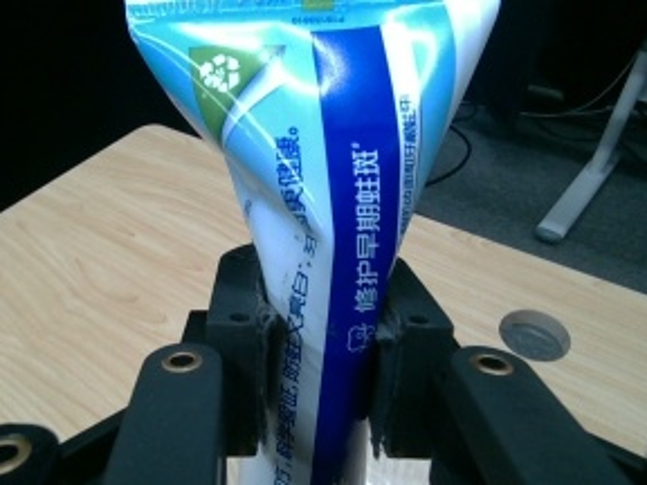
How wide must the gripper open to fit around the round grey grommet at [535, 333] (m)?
around 0.049 metres
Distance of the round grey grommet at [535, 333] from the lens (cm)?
around 37.8 centimetres
